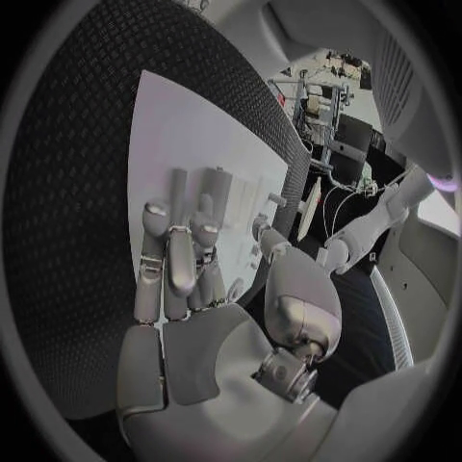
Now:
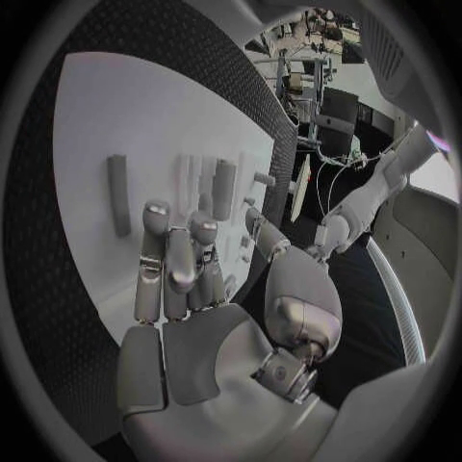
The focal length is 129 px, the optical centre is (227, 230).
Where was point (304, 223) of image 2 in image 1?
[310, 243]
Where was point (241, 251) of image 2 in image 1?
[250, 259]
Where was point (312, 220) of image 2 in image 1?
[317, 241]
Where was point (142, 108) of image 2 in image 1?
[197, 137]
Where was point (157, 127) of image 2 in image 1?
[205, 153]
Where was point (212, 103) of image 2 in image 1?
[243, 137]
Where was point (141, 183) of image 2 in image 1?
[189, 192]
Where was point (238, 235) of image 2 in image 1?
[249, 244]
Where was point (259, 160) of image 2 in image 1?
[274, 184]
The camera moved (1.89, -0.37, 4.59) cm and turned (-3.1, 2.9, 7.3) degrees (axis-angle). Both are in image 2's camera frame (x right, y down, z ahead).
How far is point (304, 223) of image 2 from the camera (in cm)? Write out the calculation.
In image 1: (310, 243)
Lens distortion: too large to triangulate
Depth by eye: about 224.3 cm
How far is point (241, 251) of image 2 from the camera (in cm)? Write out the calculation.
In image 1: (250, 259)
Lens distortion: too large to triangulate
Depth by eye: about 32.2 cm
